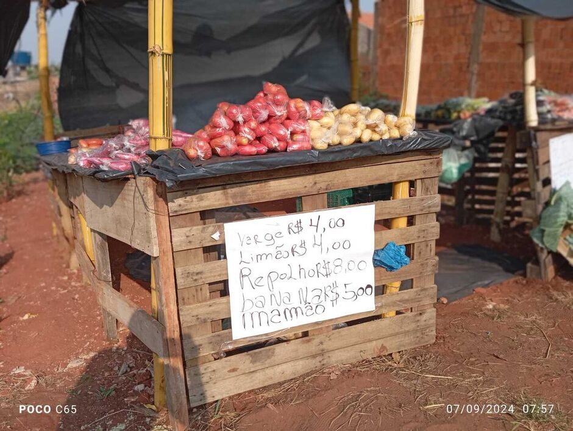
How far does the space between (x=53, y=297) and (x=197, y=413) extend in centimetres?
270

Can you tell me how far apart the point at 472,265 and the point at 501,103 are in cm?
236

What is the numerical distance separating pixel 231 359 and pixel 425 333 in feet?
5.07

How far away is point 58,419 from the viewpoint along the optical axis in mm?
3270

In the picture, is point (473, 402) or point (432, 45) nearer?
point (473, 402)

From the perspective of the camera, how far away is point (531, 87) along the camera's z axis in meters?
5.38

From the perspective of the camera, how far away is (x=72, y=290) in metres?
5.27

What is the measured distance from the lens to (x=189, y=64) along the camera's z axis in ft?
23.9

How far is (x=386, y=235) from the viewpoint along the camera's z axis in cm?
344

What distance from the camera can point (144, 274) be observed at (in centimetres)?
450

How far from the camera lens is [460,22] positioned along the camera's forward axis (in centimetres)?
1135

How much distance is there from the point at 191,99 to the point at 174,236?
499 centimetres

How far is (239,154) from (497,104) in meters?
5.05

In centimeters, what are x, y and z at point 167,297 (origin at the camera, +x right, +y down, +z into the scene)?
(-68, 47, 289)

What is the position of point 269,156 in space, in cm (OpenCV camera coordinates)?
(-10, -34, 287)

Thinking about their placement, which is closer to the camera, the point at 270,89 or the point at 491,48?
the point at 270,89

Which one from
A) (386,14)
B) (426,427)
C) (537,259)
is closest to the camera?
(426,427)

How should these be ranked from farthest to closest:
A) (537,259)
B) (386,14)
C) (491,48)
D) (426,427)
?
(386,14) > (491,48) > (537,259) > (426,427)

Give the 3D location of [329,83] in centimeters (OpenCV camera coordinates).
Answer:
(67, -207, 786)

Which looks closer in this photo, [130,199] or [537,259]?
[130,199]

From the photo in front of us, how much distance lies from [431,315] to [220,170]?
2054 mm

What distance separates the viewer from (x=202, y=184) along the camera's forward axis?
9.16ft

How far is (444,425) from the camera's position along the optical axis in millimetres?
2951
